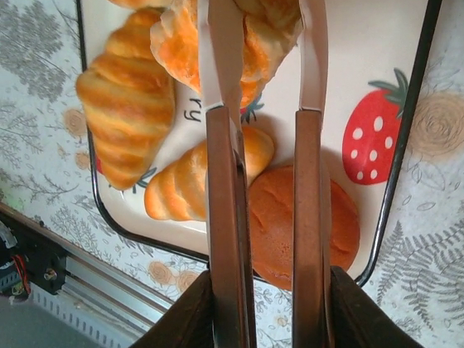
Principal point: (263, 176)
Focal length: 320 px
Input: I need the 3D location of the croissant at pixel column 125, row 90 in the camera's coordinate frame (x right, y down, z forward). What is it in centimeters?
Output: (-10.0, -6.2, 23.2)
